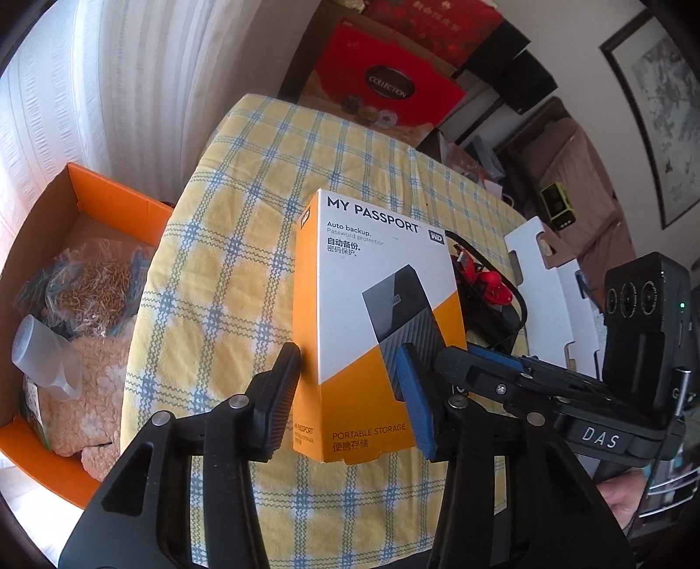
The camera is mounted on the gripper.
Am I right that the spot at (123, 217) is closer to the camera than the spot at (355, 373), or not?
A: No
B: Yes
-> A
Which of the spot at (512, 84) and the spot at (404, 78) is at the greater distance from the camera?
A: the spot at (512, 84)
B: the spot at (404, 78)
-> A
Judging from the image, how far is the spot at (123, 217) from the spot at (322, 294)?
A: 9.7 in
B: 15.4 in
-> A
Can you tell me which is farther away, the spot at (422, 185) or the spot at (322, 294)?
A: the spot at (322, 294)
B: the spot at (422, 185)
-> B
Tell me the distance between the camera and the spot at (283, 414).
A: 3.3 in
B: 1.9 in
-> A
